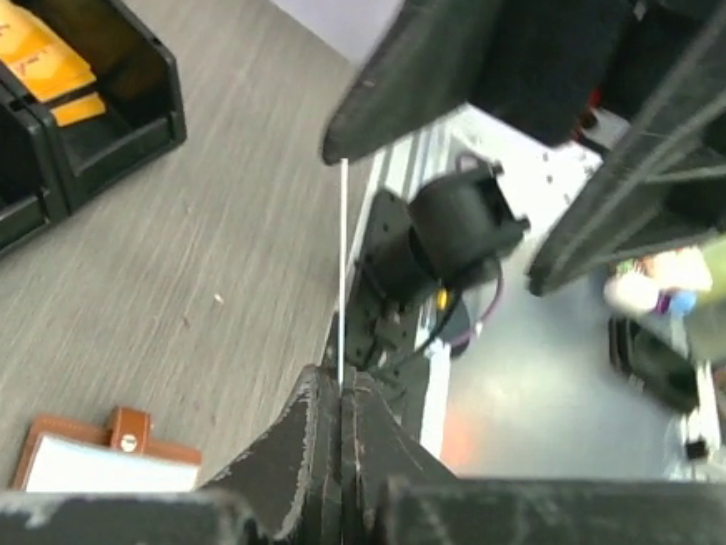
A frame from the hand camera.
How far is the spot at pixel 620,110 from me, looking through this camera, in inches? roughly 8 in
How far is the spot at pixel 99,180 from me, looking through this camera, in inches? roughly 17 in
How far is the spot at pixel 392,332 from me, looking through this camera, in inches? roughly 22 in
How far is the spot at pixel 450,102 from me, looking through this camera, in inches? roughly 8 in
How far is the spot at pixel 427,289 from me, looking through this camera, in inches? roughly 22 in
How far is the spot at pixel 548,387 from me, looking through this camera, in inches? roughly 27 in
